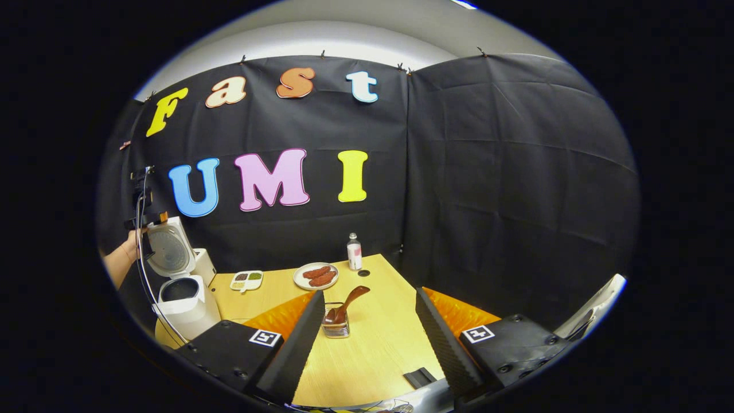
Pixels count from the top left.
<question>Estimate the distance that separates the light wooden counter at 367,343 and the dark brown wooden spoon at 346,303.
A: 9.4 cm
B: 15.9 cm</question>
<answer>B: 15.9 cm</answer>
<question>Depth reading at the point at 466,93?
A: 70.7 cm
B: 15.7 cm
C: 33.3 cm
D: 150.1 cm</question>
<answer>A: 70.7 cm</answer>
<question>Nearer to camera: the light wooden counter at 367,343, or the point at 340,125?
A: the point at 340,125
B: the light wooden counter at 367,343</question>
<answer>B: the light wooden counter at 367,343</answer>
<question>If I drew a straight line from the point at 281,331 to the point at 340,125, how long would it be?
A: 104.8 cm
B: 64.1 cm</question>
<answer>A: 104.8 cm</answer>
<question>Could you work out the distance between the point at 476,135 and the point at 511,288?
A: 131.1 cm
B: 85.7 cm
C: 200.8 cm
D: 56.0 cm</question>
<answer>B: 85.7 cm</answer>
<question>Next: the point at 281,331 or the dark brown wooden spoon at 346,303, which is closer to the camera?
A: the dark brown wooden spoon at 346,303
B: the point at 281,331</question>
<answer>B: the point at 281,331</answer>
